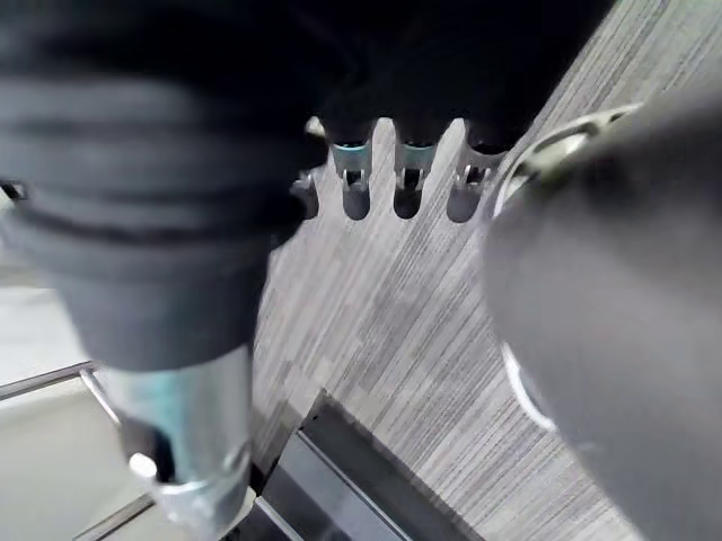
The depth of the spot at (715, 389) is 8.7 cm.
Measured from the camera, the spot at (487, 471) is 63.6 cm away.
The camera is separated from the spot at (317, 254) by 71.3 cm.
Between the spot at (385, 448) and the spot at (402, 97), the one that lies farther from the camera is the spot at (385, 448).
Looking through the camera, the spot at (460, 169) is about 13.5 cm away.
